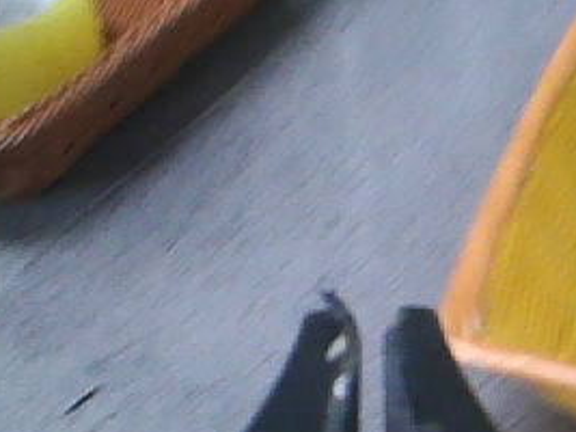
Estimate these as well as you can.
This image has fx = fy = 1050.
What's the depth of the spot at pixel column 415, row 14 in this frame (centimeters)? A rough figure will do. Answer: Looks like 67 cm.
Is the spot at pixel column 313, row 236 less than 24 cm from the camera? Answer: no
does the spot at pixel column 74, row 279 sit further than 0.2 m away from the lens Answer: yes
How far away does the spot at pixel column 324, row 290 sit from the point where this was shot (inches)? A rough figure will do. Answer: Approximately 19 in.
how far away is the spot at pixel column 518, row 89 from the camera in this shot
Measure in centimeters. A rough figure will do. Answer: Close to 59 cm.
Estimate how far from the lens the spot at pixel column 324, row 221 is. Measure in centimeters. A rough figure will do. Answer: About 53 cm from the camera.
